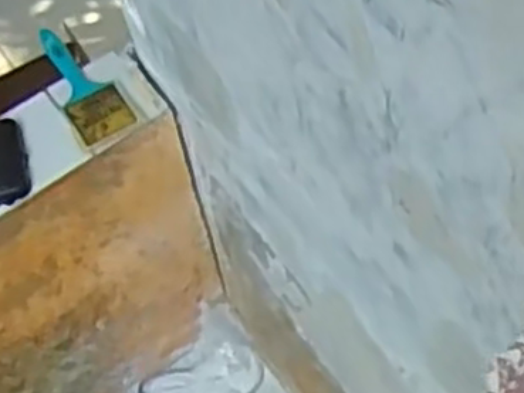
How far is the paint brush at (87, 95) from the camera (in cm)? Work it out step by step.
Edge pixels: (43, 28), (113, 138)
Actual size across the line of sight ≈ 15.7 cm
Size in pixels = sqrt((113 - 43)^2 + (138 - 28)^2) = 130 px
Focal length ≈ 960 px
Distance = focal length * actual size / size in pixels = 960 * 15.7 / 130 = 115.9 cm
